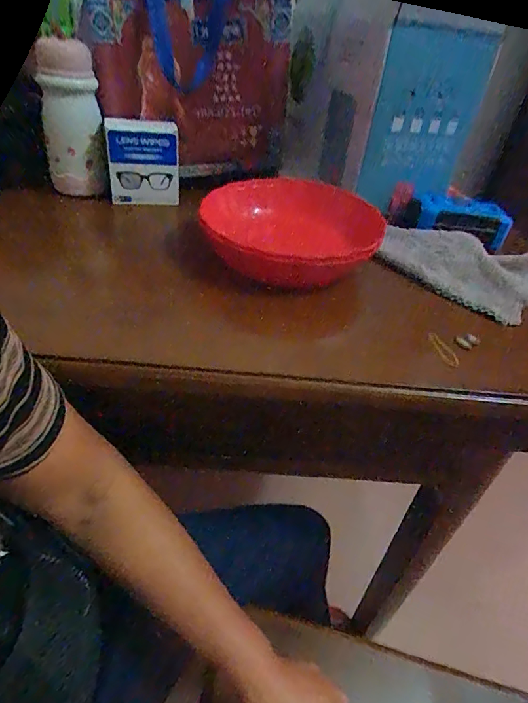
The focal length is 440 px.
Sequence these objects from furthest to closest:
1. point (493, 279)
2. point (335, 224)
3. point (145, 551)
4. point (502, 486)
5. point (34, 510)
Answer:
1. point (502, 486)
2. point (335, 224)
3. point (493, 279)
4. point (145, 551)
5. point (34, 510)

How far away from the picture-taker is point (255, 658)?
0.358m

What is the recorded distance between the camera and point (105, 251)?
64.7 cm

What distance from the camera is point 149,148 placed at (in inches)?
22.94

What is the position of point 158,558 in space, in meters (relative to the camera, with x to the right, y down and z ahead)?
(-0.089, 0.175, 0.367)

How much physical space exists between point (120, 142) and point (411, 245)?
0.411 meters

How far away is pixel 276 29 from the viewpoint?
0.558 meters

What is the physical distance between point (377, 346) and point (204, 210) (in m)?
0.297

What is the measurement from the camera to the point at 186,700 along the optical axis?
446 millimetres

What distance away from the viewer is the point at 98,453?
361 millimetres

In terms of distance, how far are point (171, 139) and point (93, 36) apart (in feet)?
0.513

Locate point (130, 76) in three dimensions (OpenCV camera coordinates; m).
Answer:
(-0.180, -0.369, 0.583)

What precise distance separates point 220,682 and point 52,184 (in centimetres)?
65.1

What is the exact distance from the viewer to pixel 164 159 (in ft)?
1.949

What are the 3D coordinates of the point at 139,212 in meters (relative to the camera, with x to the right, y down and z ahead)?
(-0.180, -0.200, 0.626)

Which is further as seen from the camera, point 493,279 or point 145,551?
point 493,279

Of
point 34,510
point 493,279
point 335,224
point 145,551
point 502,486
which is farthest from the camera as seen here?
point 502,486

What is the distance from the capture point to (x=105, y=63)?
1.892 feet

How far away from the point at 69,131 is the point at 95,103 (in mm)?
51

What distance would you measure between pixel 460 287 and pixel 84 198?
0.522m

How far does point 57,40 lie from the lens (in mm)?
529

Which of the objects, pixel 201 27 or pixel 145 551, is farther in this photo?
pixel 201 27

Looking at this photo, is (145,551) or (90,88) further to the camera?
(90,88)
